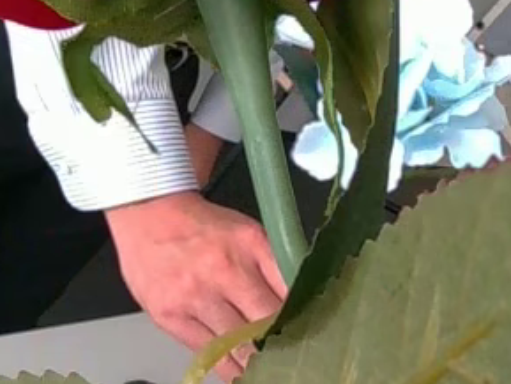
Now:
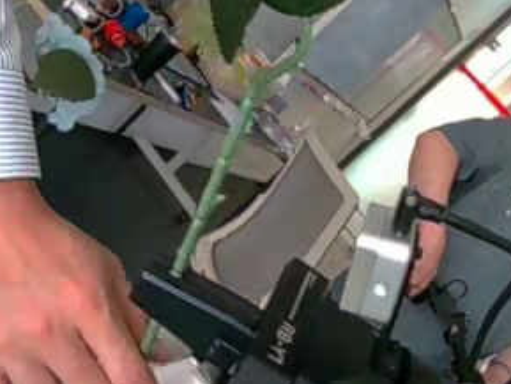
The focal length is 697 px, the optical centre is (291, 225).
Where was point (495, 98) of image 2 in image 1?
out of view
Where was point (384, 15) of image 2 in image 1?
out of view
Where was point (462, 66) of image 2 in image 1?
out of view
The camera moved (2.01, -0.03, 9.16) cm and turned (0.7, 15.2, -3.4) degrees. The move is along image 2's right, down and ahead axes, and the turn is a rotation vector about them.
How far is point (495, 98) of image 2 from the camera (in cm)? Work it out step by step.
In image 1: out of view, so can't triangulate
Depth ≈ 552.5 cm
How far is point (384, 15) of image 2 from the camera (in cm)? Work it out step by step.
In image 1: out of view, so can't triangulate
Depth ≈ 405.9 cm
